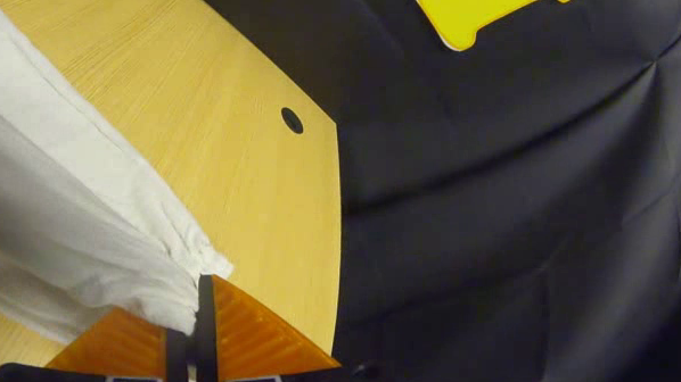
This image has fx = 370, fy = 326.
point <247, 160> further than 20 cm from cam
Yes.
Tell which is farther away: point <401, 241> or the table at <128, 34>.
Point <401, 241>.
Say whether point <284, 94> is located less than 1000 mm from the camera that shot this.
Yes.
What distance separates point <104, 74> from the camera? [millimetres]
303 mm.
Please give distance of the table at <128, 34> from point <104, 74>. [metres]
0.104 m.
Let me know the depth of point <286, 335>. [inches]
4.2 in.
